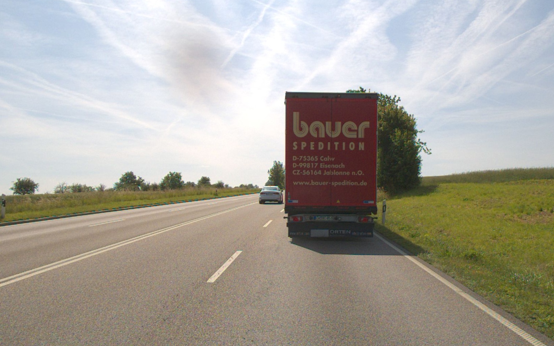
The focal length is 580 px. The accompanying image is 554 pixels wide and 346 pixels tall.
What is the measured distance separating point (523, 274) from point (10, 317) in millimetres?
7662

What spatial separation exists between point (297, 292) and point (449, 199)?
28825mm

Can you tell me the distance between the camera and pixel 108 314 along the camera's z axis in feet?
22.5

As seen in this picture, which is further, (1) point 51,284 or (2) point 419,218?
(2) point 419,218

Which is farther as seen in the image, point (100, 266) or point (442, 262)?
point (442, 262)

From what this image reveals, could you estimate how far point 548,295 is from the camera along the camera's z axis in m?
7.94

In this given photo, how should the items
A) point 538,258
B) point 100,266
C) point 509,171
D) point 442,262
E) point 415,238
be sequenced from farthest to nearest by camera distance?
point 509,171 > point 415,238 > point 538,258 > point 442,262 > point 100,266

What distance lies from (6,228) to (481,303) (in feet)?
60.1

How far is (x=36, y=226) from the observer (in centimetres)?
2223

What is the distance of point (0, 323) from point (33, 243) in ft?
31.1

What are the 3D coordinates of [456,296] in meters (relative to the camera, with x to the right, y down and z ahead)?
(2.53, 1.65, 8.05)

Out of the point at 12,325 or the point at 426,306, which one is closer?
the point at 12,325

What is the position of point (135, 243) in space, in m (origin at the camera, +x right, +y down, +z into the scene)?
(-3.69, 1.74, 15.32)

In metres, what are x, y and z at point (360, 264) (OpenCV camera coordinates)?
(1.61, 1.69, 11.18)

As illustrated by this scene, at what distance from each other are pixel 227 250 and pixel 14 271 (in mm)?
4701

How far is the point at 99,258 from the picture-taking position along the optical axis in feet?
39.4

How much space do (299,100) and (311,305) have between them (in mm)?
8919

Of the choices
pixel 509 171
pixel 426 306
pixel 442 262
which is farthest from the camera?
pixel 509 171

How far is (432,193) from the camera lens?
3935cm

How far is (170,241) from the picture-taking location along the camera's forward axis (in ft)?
51.3

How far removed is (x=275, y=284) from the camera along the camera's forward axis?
8.95m

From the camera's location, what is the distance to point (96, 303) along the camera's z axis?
7449 mm

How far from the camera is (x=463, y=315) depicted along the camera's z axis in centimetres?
684
